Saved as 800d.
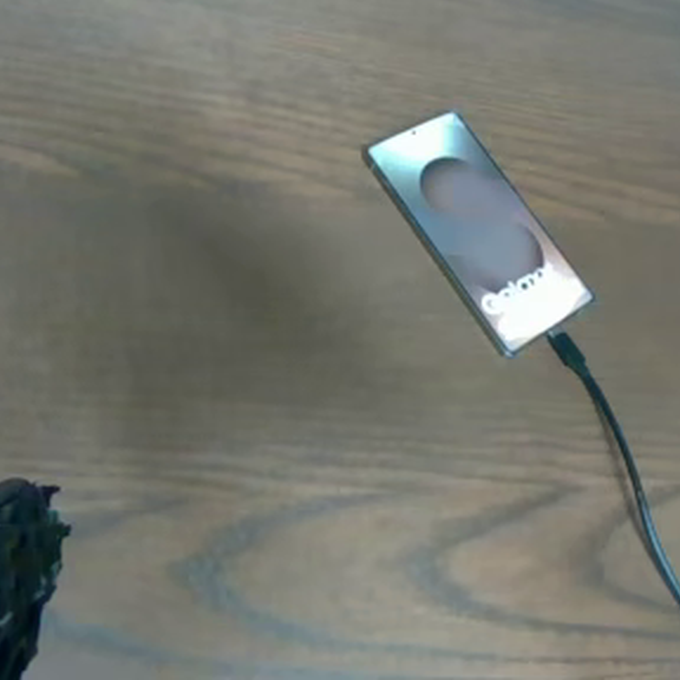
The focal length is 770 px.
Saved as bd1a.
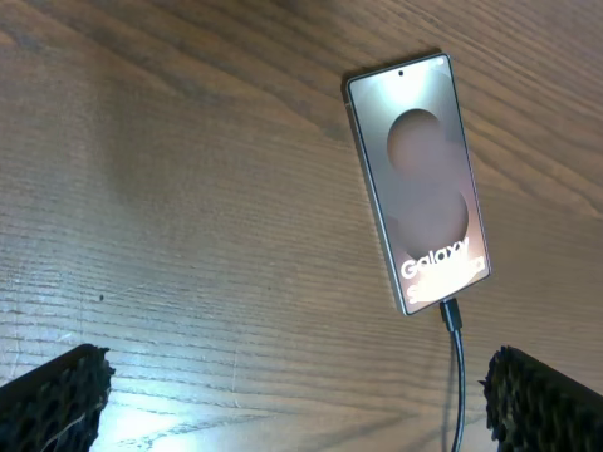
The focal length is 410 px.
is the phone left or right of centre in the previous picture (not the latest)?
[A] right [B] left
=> A
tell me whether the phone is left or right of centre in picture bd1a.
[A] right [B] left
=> A
